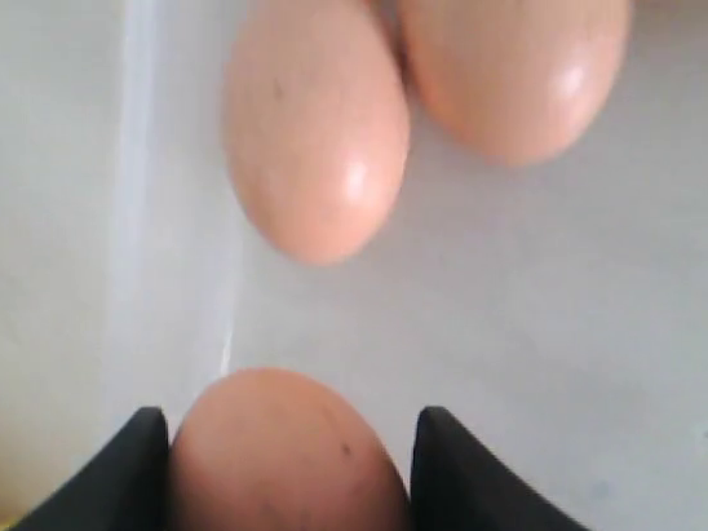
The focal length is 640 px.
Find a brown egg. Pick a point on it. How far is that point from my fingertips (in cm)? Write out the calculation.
Where the fingertips would meet: at (293, 451), depth ≈ 12.0 cm
Brown egg: at (288, 526), depth ≈ 9.5 cm
Forward = object depth - fingertip depth = 9.5 - 12.0 = -2.5 cm
Right of the fingertips ≈ -0.1 cm
Down from the fingertips ≈ 0.4 cm
Distance = sqrt(forward^2 + right^2 + down^2) = sqrt((-2.5)^2 + (-0.1)^2 + 0.4^2) = 2.5 cm
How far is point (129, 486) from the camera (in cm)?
9.1
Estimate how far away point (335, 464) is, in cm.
10.1
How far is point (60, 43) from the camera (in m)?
0.18
